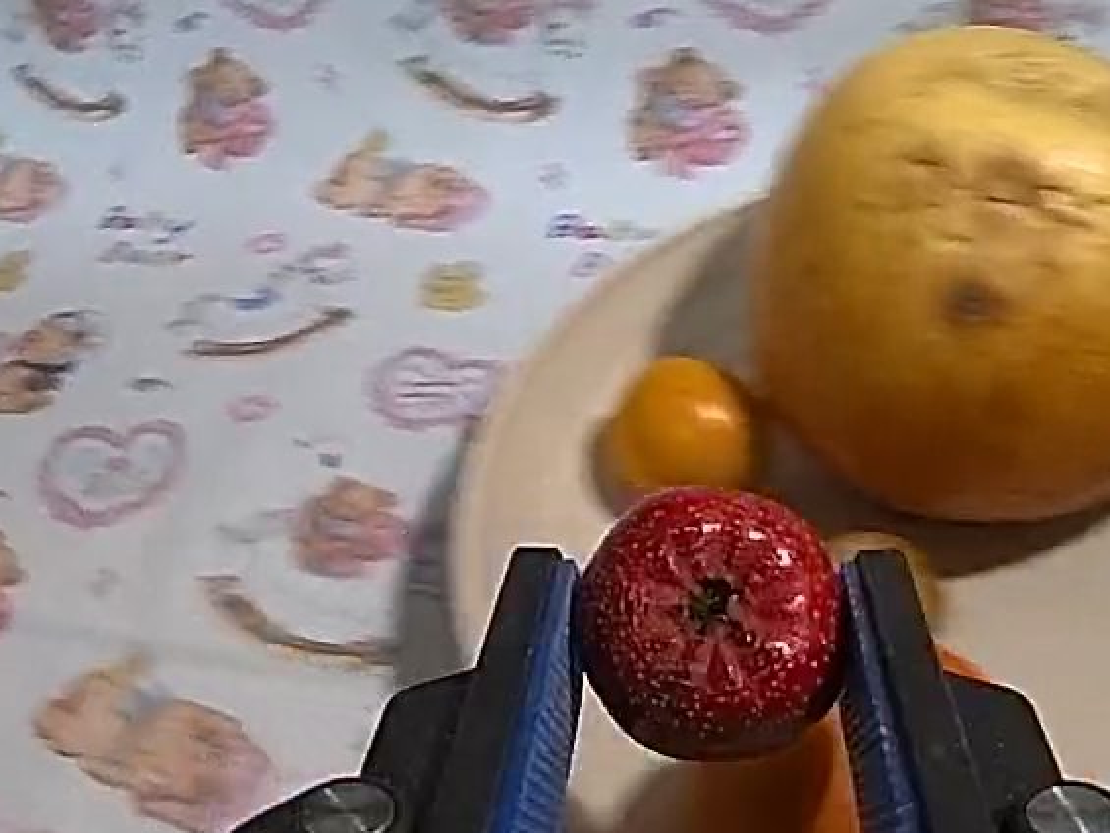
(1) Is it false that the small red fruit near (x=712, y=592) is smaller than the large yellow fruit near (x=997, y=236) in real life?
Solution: No
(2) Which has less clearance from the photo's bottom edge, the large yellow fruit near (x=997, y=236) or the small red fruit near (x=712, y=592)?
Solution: The small red fruit
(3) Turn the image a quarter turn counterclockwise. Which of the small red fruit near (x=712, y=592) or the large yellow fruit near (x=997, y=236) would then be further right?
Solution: The small red fruit
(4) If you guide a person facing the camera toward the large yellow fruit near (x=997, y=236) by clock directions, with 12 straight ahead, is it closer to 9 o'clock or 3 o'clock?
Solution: 9 o'clock
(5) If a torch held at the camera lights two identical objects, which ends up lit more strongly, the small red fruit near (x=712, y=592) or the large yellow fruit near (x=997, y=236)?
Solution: The small red fruit
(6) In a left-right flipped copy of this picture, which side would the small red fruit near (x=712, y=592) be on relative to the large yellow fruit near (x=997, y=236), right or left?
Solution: Right
